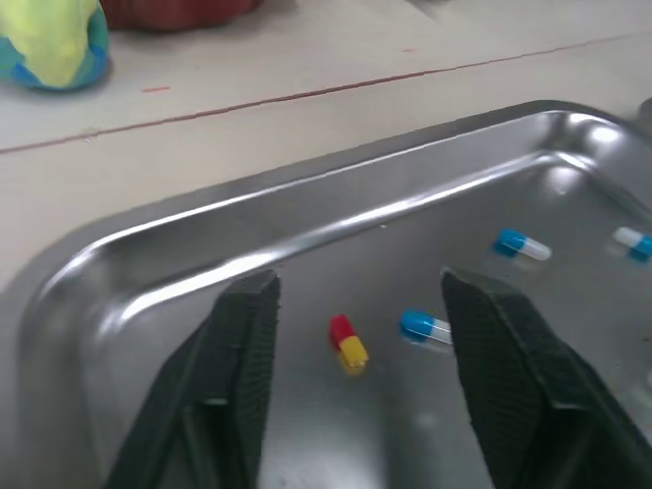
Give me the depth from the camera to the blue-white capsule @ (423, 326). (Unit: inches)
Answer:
5.8
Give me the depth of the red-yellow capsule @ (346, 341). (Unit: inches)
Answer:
5.6
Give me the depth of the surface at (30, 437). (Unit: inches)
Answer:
3.9
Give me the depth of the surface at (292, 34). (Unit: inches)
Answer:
12.0
